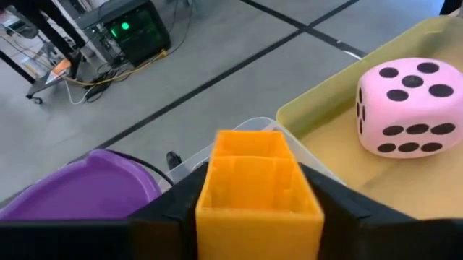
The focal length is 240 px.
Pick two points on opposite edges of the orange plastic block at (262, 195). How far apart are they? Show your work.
True span ~ 3.6 cm
Edges: (200, 195), (314, 195)
Span in pixels = 314 - 200 = 114 px
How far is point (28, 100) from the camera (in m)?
2.676
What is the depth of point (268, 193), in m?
0.101
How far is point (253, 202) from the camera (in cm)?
10.2
